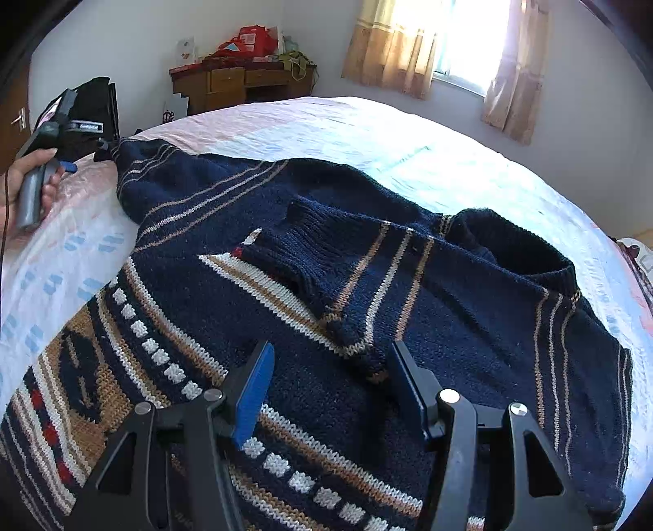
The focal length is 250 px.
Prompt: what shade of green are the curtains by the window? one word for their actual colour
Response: beige

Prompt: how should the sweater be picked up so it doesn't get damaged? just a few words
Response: gently, without snagging the knit

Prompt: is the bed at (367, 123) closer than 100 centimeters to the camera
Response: yes

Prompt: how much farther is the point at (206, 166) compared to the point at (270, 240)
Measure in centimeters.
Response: 7.9 centimeters.

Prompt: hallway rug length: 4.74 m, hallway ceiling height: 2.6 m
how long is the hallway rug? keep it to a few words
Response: 4.74 m long

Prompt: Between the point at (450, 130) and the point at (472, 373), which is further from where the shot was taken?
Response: My answer is the point at (450, 130).

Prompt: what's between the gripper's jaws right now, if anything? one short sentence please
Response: they aren't gripping anything, just hovering over or resting against the knitwear.

